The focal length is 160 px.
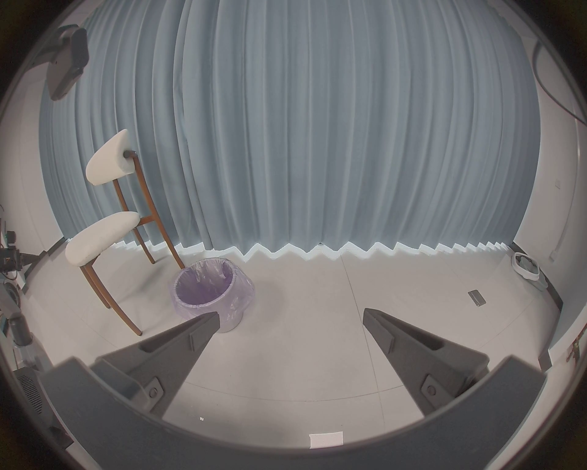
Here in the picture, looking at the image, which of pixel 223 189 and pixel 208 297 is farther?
pixel 223 189

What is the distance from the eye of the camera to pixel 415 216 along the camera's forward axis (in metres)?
0.839

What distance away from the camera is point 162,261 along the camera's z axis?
0.896 meters

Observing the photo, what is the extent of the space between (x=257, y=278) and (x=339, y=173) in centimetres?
68.1

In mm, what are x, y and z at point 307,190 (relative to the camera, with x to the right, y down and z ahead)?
(73, -215, 756)

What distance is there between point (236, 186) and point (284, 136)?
344 mm

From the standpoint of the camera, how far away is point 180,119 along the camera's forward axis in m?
0.549

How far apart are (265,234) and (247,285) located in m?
0.439

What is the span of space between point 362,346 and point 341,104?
1.011m

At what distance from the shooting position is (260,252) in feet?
3.288

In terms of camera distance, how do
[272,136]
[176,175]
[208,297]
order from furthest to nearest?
[176,175] → [272,136] → [208,297]

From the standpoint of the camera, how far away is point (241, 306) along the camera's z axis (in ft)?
1.599

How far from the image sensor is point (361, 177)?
0.766m

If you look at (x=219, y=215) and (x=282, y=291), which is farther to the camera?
(x=219, y=215)

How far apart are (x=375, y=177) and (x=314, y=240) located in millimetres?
494

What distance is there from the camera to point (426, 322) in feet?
1.726

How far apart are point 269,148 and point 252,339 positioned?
0.804 meters

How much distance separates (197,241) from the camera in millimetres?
1004

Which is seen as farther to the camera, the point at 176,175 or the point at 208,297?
the point at 176,175

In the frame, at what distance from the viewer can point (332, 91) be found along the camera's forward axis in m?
0.547

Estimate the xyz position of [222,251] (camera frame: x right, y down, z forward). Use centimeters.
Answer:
(-47.1, 11.2, 100.2)

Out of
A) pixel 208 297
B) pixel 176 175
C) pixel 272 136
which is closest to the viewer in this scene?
pixel 208 297

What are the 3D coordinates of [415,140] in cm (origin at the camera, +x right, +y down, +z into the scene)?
(64.4, -49.2, 62.1)
